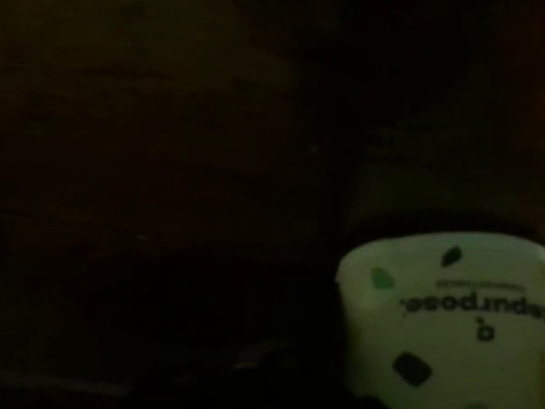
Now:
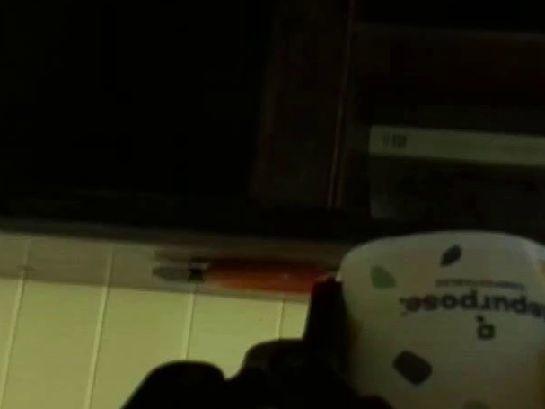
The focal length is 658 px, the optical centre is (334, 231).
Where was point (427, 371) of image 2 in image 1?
moved
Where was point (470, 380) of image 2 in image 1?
moved
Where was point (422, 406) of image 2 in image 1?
moved
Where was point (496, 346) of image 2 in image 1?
moved
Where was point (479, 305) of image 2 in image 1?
moved
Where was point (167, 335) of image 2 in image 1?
out of view
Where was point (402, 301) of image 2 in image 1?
moved
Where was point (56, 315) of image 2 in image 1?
out of view
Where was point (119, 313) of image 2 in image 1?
out of view
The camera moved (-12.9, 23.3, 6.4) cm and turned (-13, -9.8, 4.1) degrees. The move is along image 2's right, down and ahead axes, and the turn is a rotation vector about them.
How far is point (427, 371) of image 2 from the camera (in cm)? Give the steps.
In image 1: it moved, so can't triangulate
Estimated depth ~ 13.2 cm
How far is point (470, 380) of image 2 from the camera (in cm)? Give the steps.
In image 1: it moved, so can't triangulate
Estimated depth ~ 12.9 cm
